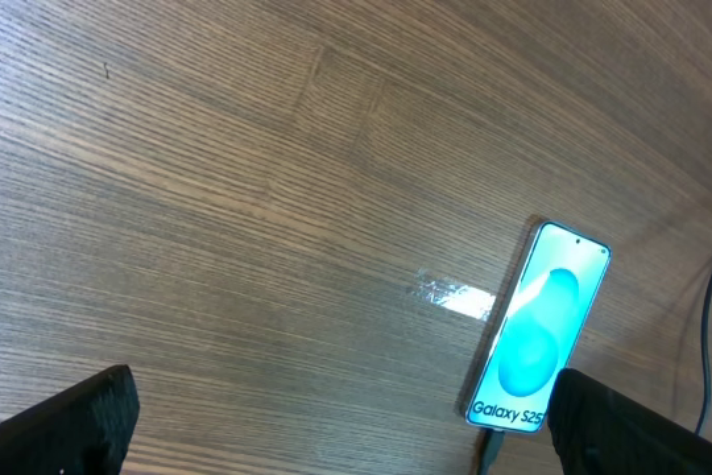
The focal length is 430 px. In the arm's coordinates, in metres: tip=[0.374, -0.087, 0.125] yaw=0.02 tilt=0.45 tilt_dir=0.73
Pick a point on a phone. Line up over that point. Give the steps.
Phone: pixel (564, 265)
Where the gripper would land: (257, 259)
Error right in the picture ≈ 0.202 m
Error up in the picture ≈ -0.016 m
Picture right, in the arm's axes = (cos(yaw), sin(yaw)) = (cos(0.02), sin(0.02)) = (1.000, 0.020)
Picture up, in the arm's axes = (-sin(yaw), cos(yaw)) = (-0.020, 1.000)
Move = error right × picture right + error up × picture up = 0.202 × (1.000, 0.020) + (-0.016) × (-0.020, 1.000) = (0.202, -0.012) m
Goal = tip + move = (0.374, -0.087) + (0.202, -0.012) = (0.576, -0.099) m
Distance to move = √(0.202² + (-0.012)²) = 0.202 m
Already lined up (within 0.02 m)? 0.202 ≥ 0.02, so no
